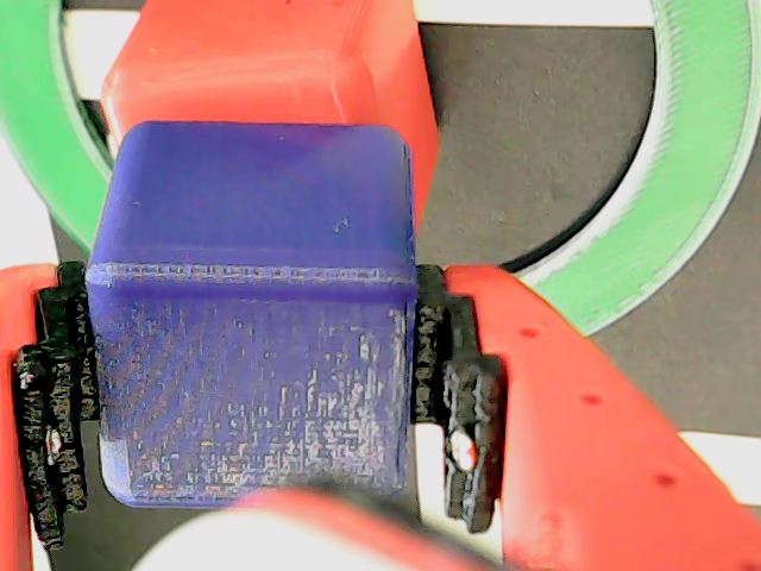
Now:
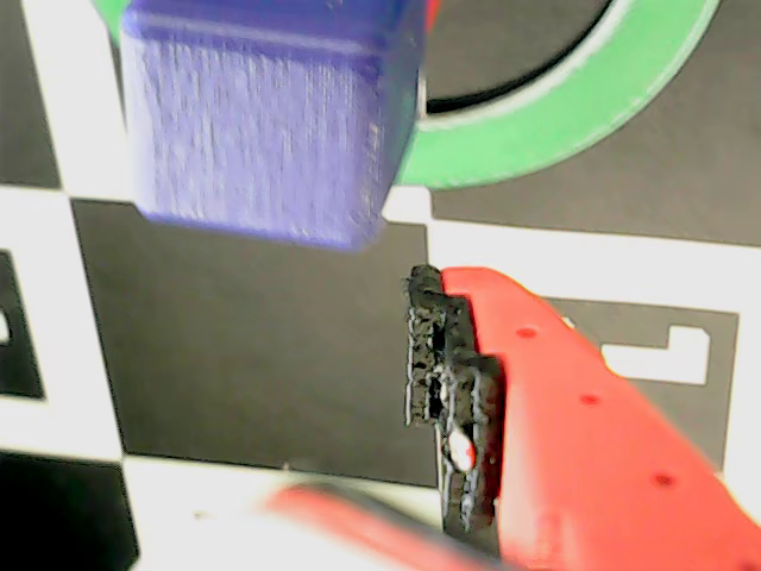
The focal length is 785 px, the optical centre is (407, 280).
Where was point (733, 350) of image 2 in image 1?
out of view
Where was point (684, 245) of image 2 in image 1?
[706, 436]
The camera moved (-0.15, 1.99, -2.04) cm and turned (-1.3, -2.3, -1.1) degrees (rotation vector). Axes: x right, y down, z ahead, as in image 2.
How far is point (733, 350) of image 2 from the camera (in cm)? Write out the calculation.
In image 1: out of view, so can't triangulate
Estimated depth: about 10.5 cm
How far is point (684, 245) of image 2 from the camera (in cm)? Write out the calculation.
In image 1: (706, 436)
Lens distortion: too large to triangulate
Estimated depth: about 10.0 cm
